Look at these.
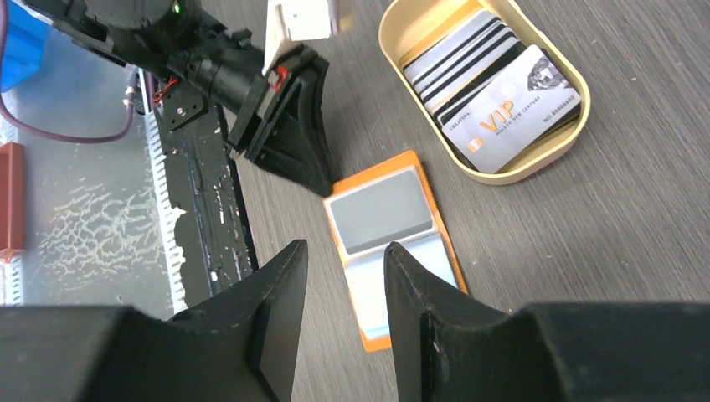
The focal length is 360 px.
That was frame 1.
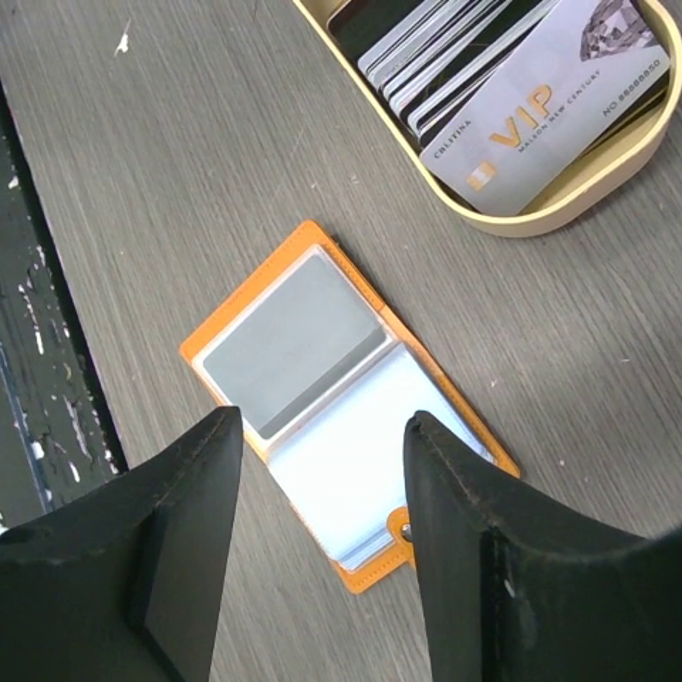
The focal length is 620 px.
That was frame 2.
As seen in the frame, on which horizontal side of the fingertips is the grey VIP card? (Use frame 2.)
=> right
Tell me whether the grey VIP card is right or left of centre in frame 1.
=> right
